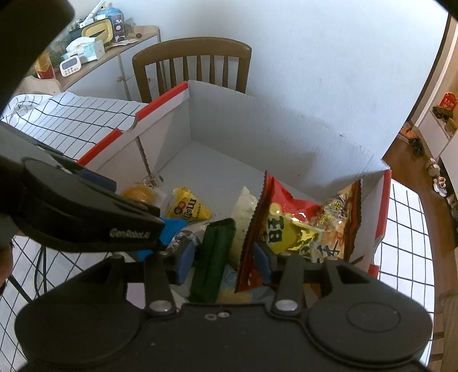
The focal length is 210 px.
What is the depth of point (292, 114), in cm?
21.6
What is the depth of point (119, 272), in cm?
7.3
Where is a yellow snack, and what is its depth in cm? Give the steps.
Location: (186, 207)
Opposite edges: (187, 220), (192, 193)
Apparent size = √((192 - 187)² + (220 - 193)²) = 27 px
True size ≈ 3.1 cm
Distance from the camera = focal length × true size / apparent size = 210 × 3.1 / 27 = 24.1 cm
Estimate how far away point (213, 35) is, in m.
0.751
